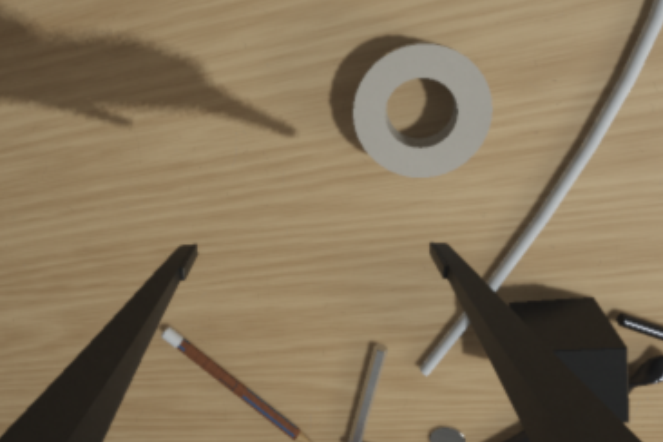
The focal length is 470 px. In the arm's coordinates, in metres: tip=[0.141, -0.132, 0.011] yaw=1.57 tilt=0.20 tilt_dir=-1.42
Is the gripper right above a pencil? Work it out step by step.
Pencil: at (236, 386)
Spot straight below the gripper: (349, 161)
Offset right in the picture ≈ -0.069 m
Offset up in the picture ≈ -0.150 m
Picture right, in the arm's axes = (cos(yaw), sin(yaw)) = (cos(1.57), sin(1.57)) = (0.001, 1.000)
Picture up, in the arm's axes = (-sin(yaw), cos(yaw)) = (-1.000, 0.001)
Move = offset right × picture right + offset up × picture up = -0.069 × (0.001, 1.000) + (-0.150) × (-1.000, 0.001) = (0.150, -0.069) m
Goal = tip + move = (0.141, -0.132) + (0.150, -0.069) = (0.291, -0.201) m
Length of the move = √(0.150² + (-0.069)²) = 0.165 m
Lined up (within 0.02 m)? 0.165 ≥ 0.02, so no
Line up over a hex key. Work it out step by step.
Hex key: at (365, 410)
Spot straight below the gripper: (349, 161)
Offset right in the picture ≈ 0.012 m
Offset up in the picture ≈ -0.153 m
Picture right, in the arm's axes = (cos(yaw), sin(yaw)) = (cos(1.57), sin(1.57)) = (0.001, 1.000)
Picture up, in the arm's axes = (-sin(yaw), cos(yaw)) = (-1.000, 0.001)
Move = offset right × picture right + offset up × picture up = 0.012 × (0.001, 1.000) + (-0.153) × (-1.000, 0.001) = (0.153, 0.012) m
Goal = tip + move = (0.141, -0.132) + (0.153, 0.012) = (0.294, -0.120) m
Length of the move = √(0.153² + 0.012²) = 0.153 m
Already lined up (within 0.02 m)? 0.153 ≥ 0.02, so no
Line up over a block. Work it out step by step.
Block: at (584, 345)
Spot straight below the gripper: (349, 161)
Offset right in the picture ≈ 0.110 m
Offset up in the picture ≈ -0.069 m
Picture right, in the arm's axes = (cos(yaw), sin(yaw)) = (cos(1.57), sin(1.57)) = (0.001, 1.000)
Picture up, in the arm's axes = (-sin(yaw), cos(yaw)) = (-1.000, 0.001)
Move = offset right × picture right + offset up × picture up = 0.110 × (0.001, 1.000) + (-0.069) × (-1.000, 0.001) = (0.069, 0.110) m
Goal = tip + move = (0.141, -0.132) + (0.069, 0.110) = (0.210, -0.022) m
Length of the move = √(0.069² + 0.110²) = 0.130 m
Already lined up (within 0.02 m)? 0.130 ≥ 0.02, so no
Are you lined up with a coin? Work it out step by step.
Coin: at (448, 441)
Spot straight below the gripper: (349, 161)
Offset right in the picture ≈ 0.062 m
Offset up in the picture ≈ -0.172 m
Picture right, in the arm's axes = (cos(yaw), sin(yaw)) = (cos(1.57), sin(1.57)) = (0.001, 1.000)
Picture up, in the arm's axes = (-sin(yaw), cos(yaw)) = (-1.000, 0.001)
Move = offset right × picture right + offset up × picture up = 0.062 × (0.001, 1.000) + (-0.172) × (-1.000, 0.001) = (0.172, 0.062) m
Goal = tip + move = (0.141, -0.132) + (0.172, 0.062) = (0.313, -0.070) m
Length of the move = √(0.172² + 0.062²) = 0.183 m
Lined up (within 0.02 m)? 0.183 ≥ 0.02, so no
